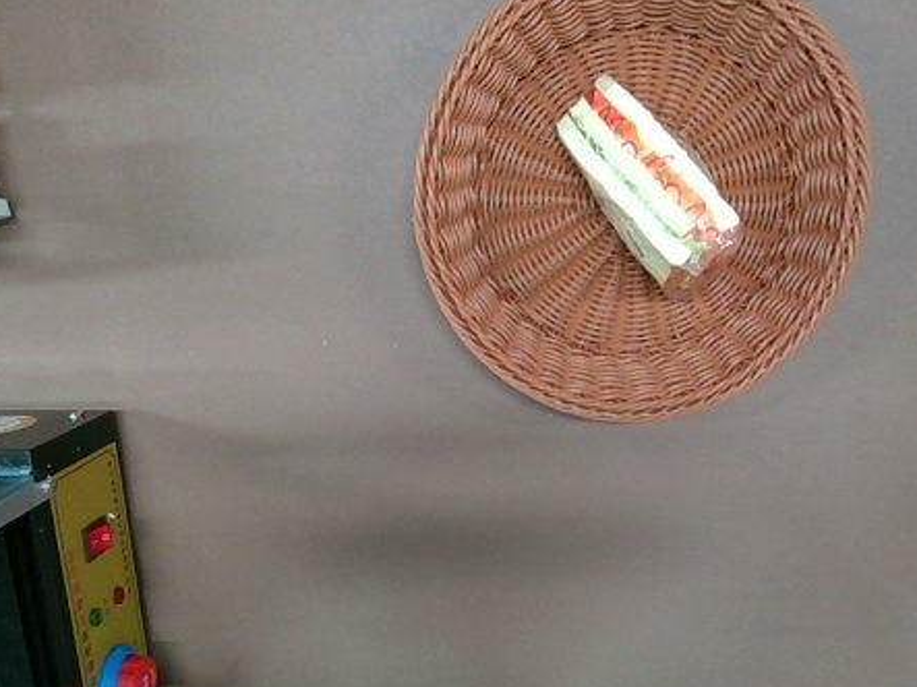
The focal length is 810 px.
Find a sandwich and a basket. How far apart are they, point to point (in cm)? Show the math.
Sandwich: at (646, 185), depth ~ 47.2 cm
Basket: at (508, 303), depth ~ 57.8 cm
Gap across the image ~ 9.4 cm
Depth gap = 57.8 - 47.2 = 10.6 cm
Total distance = sqrt(gap across the image**2 + depth gap**2) = sqrt(9.4**2 + 10.6**2) = 14.2 cm
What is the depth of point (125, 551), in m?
0.632
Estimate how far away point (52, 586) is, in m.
0.542
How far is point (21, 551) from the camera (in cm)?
52.4
